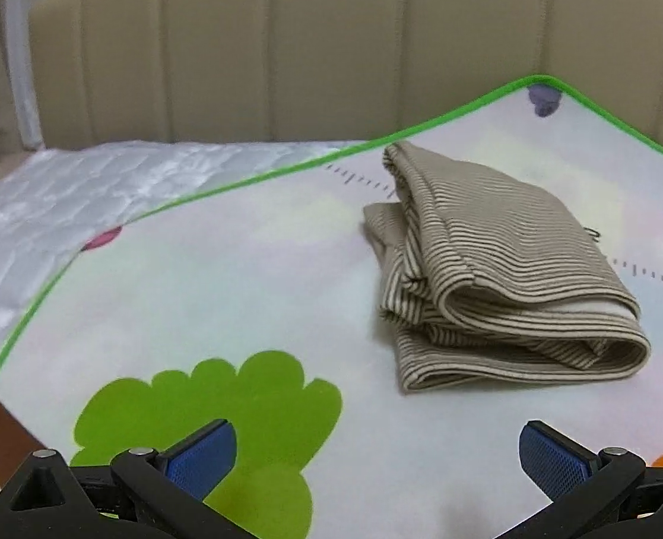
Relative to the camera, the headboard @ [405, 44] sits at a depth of 514 mm.
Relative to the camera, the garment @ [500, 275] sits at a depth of 221 mm.
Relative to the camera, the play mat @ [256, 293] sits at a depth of 306 mm.
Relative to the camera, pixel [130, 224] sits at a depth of 393 mm.
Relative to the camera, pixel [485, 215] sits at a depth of 257 mm.
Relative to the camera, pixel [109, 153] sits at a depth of 626 mm.
